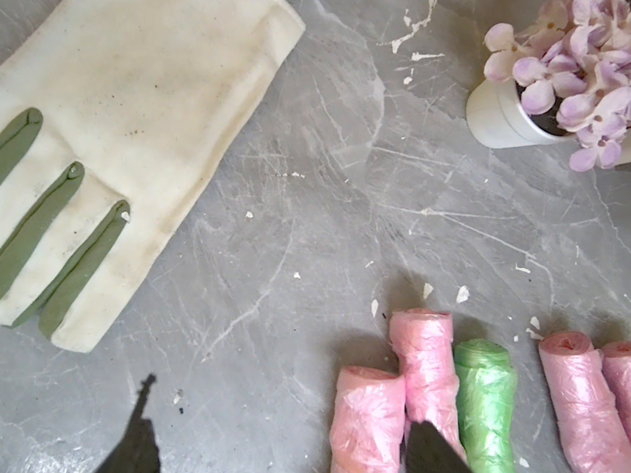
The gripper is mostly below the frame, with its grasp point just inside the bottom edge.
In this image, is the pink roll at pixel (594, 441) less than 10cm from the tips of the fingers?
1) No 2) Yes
1) No
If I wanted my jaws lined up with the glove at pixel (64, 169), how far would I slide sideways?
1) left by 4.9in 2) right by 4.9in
1) left by 4.9in
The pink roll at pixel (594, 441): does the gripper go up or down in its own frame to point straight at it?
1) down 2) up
1) down
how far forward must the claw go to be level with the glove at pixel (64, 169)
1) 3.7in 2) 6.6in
2) 6.6in
